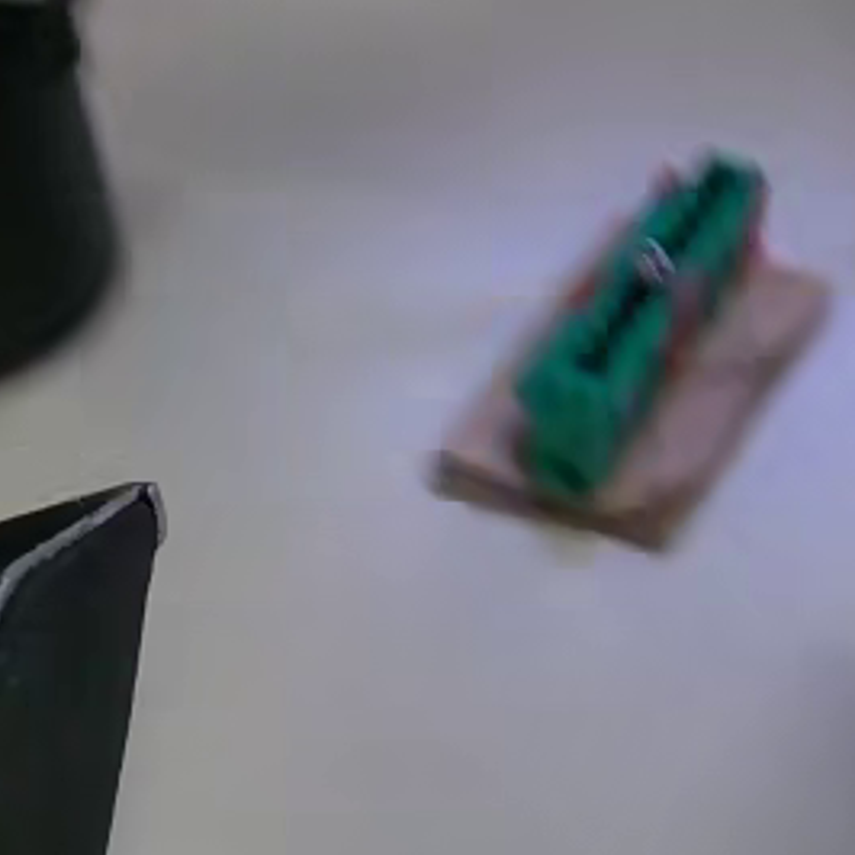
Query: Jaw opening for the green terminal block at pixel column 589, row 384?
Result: 14 millimetres
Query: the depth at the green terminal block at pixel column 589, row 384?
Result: 133 millimetres
